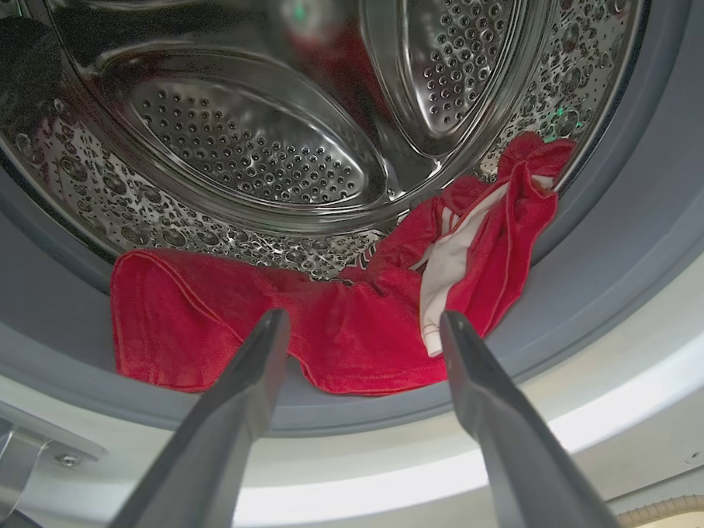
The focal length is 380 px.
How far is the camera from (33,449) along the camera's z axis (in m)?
0.176

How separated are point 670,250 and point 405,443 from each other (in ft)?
0.540

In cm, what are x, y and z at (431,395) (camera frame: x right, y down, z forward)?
(4.4, 7.2, 20.0)

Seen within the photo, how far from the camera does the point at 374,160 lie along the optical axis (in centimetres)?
46.9

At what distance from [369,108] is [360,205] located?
0.121 m

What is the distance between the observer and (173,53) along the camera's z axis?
378mm

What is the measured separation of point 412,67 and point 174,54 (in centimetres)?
23.9

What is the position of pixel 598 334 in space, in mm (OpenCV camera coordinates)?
(121, 34, 175)

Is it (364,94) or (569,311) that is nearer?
(569,311)

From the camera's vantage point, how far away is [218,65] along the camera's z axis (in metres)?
0.387

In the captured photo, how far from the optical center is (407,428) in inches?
8.15

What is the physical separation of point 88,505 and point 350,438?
151 mm

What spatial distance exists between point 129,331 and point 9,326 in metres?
0.043

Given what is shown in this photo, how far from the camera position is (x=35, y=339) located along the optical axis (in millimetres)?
150

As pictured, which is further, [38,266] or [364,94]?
[364,94]

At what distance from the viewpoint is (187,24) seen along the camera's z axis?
361mm

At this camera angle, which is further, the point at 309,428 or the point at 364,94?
the point at 364,94

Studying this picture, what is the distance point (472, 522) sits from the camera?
0.821ft

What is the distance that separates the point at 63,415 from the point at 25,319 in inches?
2.16

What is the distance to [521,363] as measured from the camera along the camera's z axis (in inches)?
7.39

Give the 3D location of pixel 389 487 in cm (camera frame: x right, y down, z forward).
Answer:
(2.4, 14.2, 23.1)
